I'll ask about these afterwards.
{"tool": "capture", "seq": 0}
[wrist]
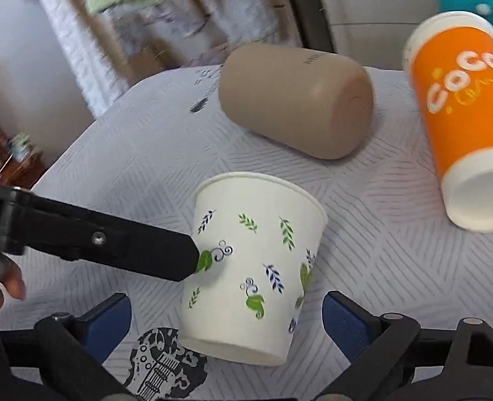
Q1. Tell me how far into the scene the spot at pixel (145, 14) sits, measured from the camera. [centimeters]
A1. 116.5 cm.

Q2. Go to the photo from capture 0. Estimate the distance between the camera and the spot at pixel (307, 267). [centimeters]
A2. 15.8 cm.

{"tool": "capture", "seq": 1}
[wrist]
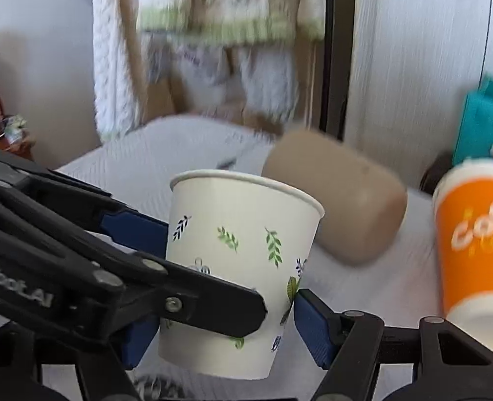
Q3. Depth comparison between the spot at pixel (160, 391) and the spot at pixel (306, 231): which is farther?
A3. The spot at pixel (160, 391).

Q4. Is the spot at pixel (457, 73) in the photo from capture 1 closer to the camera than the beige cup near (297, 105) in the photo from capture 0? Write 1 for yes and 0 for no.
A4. 0

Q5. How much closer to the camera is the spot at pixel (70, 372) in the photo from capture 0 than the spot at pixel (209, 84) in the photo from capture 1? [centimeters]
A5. 129.8 cm.

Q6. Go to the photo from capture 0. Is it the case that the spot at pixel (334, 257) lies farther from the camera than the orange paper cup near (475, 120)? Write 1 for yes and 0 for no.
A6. 1

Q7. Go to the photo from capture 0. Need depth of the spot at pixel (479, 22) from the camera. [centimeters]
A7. 19.3 cm.

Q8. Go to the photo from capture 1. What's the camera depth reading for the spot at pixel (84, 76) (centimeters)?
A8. 132.3 cm.

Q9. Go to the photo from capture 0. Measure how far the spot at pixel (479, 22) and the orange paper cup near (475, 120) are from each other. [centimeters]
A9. 9.9 cm.

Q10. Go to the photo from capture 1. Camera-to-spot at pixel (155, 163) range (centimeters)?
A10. 39.6 cm.

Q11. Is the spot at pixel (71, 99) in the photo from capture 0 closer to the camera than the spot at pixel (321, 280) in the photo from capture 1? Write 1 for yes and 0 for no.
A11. 0

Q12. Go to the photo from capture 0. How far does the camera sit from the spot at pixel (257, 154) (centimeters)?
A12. 29.1 cm.

